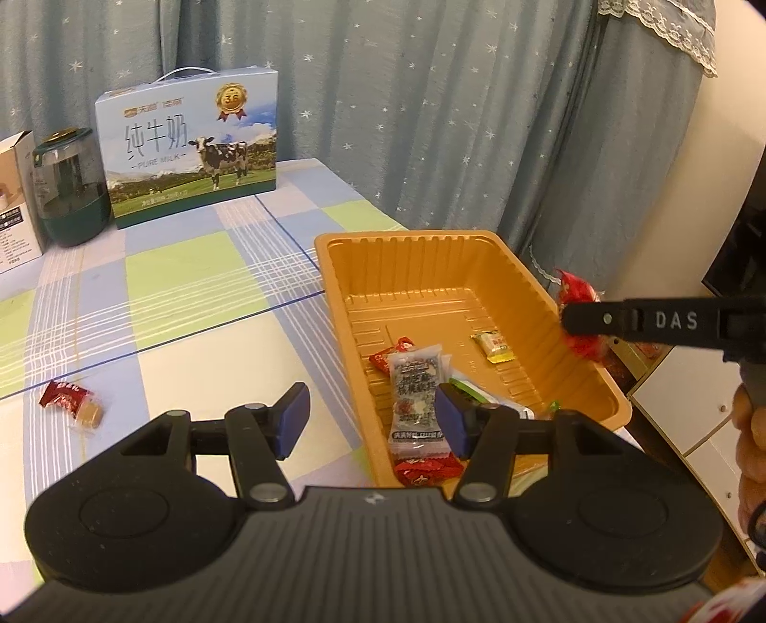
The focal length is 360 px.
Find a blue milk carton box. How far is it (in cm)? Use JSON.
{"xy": [191, 148], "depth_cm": 43.5}
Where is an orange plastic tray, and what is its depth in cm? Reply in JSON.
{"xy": [411, 236], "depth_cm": 37.5}
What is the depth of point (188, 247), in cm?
41.6
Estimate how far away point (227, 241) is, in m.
0.435
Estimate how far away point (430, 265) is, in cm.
39.6
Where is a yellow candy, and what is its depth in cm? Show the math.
Location: (493, 345)
Edge pixels: (483, 330), (504, 362)
Span in the image = √((504 − 483)² + (362 − 330)²) = 38 px
Real span ≈ 3.8 cm
Distance = focal length × real span ÷ span in the image = 360 × 3.8 ÷ 38 = 36.0 cm
